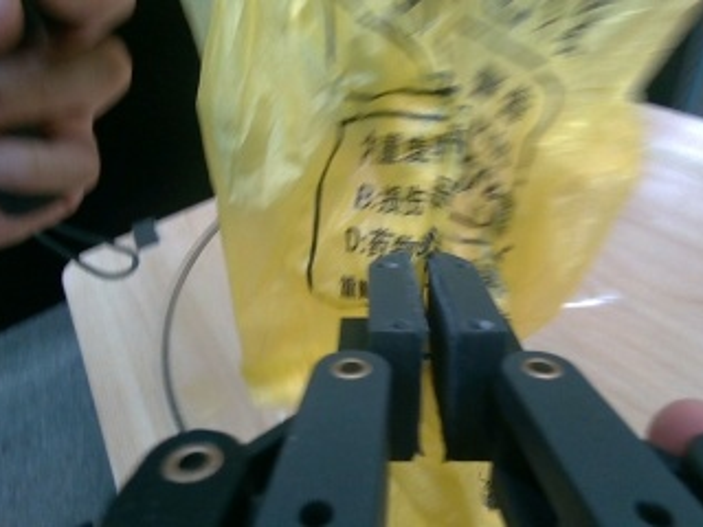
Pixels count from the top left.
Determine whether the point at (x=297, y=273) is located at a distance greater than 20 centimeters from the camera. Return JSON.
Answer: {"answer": false}
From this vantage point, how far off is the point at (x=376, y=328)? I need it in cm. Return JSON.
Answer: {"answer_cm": 8}
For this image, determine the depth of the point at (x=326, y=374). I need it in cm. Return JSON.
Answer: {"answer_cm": 7}
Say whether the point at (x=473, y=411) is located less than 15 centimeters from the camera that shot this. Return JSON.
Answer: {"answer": true}
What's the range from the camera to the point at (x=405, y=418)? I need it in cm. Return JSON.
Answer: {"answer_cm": 8}
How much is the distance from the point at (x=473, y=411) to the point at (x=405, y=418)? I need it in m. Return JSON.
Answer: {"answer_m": 0.01}
